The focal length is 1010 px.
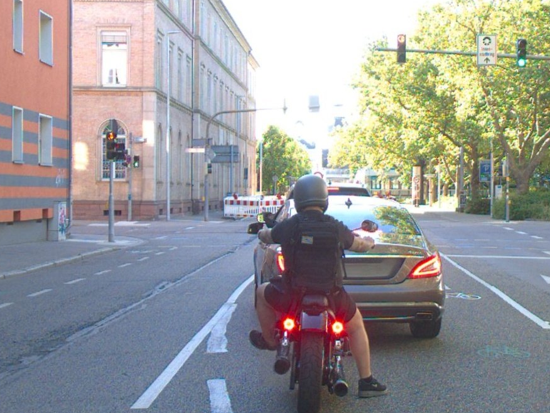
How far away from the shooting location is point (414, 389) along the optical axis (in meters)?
7.88

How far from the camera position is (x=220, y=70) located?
7164 cm

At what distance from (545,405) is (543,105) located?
168 feet

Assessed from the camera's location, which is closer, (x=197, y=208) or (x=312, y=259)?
(x=312, y=259)

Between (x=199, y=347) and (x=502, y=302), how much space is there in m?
5.42

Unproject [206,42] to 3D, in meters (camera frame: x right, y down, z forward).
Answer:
(-4.30, -9.92, 64.87)

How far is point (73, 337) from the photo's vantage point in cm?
1109

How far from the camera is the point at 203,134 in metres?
63.2

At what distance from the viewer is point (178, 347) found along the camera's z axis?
1012cm

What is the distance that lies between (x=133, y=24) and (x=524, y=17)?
18816mm

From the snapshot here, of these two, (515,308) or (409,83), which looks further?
(409,83)

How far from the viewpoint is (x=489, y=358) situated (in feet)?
30.3

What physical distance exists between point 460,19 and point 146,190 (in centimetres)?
1831

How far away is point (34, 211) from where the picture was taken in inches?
1113

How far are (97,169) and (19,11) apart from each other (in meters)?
22.0

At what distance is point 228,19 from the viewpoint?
2935 inches

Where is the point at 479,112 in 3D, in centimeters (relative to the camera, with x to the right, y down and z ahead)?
(1134, -500, 5555)

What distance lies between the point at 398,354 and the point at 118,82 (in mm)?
47007

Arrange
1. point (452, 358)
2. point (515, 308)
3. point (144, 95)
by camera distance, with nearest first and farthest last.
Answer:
point (452, 358), point (515, 308), point (144, 95)

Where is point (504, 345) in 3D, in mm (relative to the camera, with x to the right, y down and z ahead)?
(2298, 1328, 10045)

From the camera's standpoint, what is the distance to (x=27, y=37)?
2759 centimetres

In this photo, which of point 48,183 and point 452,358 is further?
point 48,183

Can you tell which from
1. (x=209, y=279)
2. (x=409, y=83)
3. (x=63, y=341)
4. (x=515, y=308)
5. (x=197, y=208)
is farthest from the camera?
(x=409, y=83)
